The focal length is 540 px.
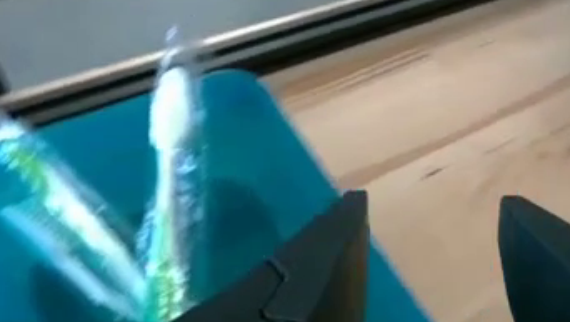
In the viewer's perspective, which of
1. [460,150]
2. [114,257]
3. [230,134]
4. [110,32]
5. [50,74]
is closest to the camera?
[114,257]

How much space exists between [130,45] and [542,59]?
134.4 cm

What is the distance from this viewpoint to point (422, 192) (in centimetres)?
29.1

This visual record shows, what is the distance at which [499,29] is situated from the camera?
0.38 metres

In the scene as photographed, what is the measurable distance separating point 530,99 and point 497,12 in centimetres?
9.0

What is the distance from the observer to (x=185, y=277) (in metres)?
0.20

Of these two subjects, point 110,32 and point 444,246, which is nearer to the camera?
point 444,246

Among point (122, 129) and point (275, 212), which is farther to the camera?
point (275, 212)

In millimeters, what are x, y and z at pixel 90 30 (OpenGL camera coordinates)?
(-517, 355, -1565)

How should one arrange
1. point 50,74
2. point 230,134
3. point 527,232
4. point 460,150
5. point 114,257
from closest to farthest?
point 527,232 → point 114,257 → point 230,134 → point 460,150 → point 50,74

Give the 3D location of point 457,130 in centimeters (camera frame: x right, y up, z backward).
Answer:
(10.5, 1.8, -31.7)

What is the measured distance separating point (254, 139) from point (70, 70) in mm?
1336

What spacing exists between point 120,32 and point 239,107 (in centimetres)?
142.5

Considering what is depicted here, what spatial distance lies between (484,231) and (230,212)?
13.2 centimetres

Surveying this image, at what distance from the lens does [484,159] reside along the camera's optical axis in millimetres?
306

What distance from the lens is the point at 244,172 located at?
0.28 metres

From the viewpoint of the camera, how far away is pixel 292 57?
341 millimetres

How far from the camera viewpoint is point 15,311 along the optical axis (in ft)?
0.78

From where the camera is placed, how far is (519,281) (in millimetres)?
87

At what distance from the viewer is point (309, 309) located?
0.207 ft

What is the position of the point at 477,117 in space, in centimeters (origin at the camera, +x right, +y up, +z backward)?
(12.0, 2.7, -32.4)

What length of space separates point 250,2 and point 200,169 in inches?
61.28

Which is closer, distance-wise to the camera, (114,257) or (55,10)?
(114,257)
